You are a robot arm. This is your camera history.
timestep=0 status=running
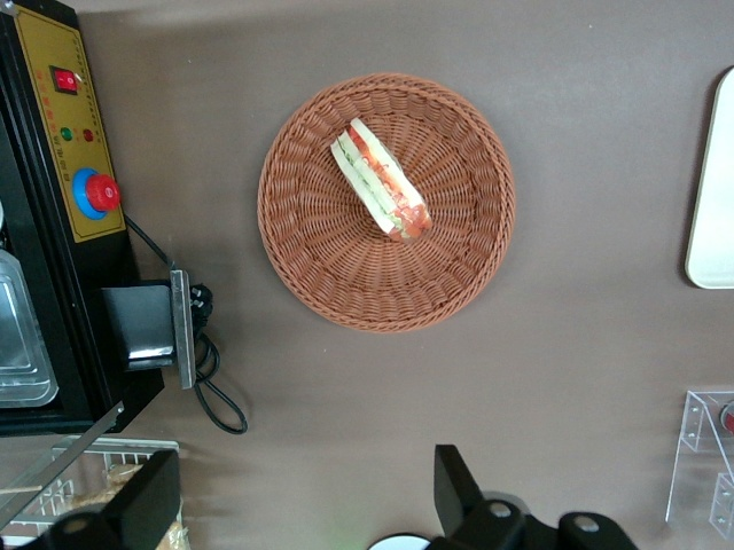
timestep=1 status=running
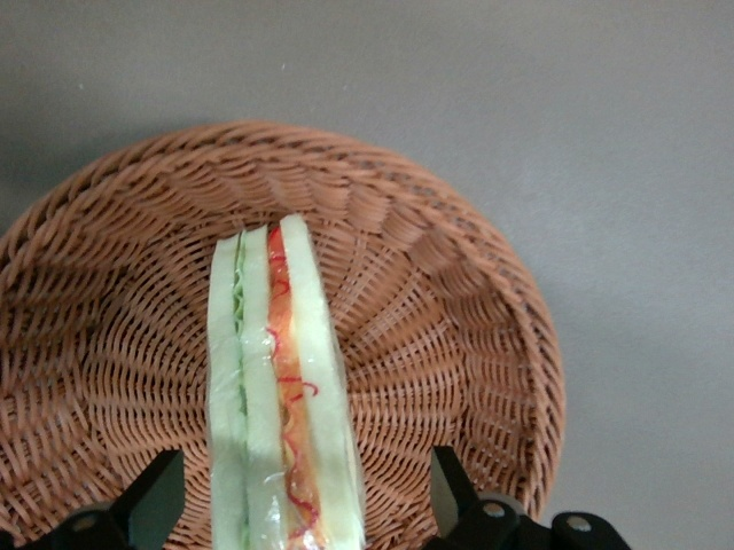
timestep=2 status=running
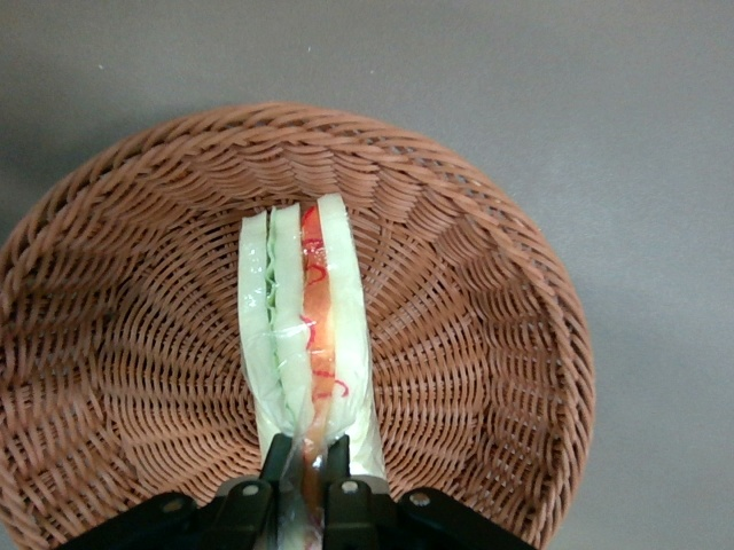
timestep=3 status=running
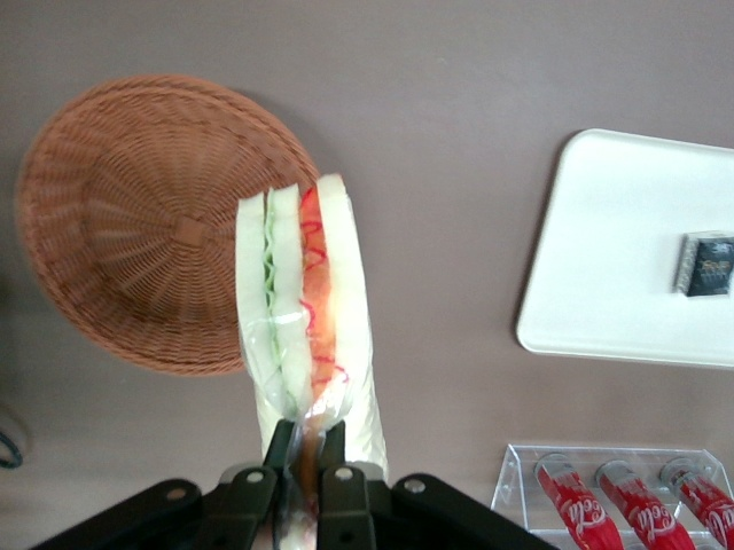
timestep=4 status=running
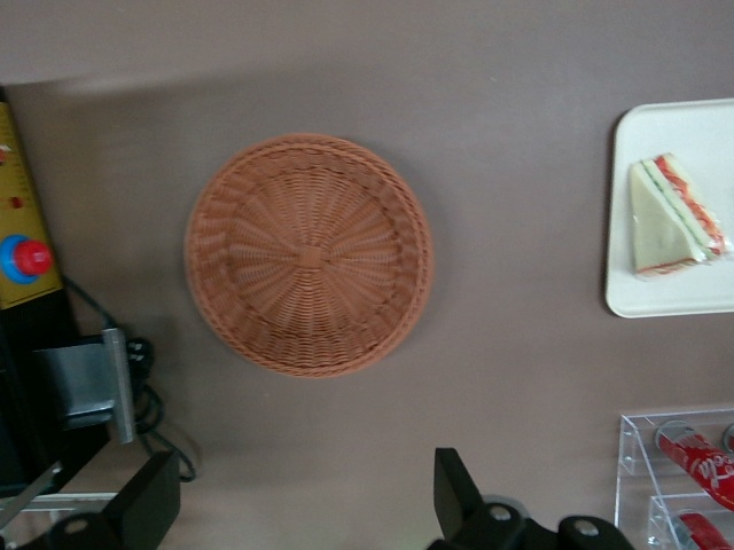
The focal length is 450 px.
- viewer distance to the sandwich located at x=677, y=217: 49.5 cm
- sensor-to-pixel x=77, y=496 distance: 67.2 cm
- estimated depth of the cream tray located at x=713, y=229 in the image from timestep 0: 54.6 cm
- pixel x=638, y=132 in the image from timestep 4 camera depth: 53.6 cm
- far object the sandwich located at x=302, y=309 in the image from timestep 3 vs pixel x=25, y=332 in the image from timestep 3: pixel x=25, y=332 in the image from timestep 3
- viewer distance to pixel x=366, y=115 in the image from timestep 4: 53.6 cm
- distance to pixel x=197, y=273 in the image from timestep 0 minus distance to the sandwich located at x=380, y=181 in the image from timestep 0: 14.3 cm
